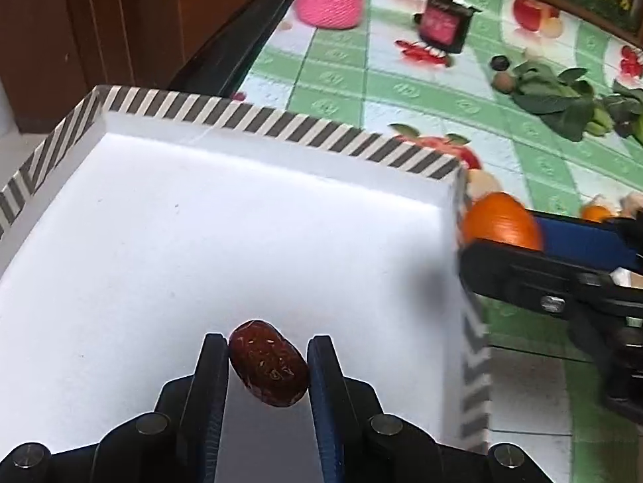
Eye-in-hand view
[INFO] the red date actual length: 29 mm
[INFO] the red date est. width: 19 mm
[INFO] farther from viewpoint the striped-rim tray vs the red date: The striped-rim tray
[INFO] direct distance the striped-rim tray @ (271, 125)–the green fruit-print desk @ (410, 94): 176 mm
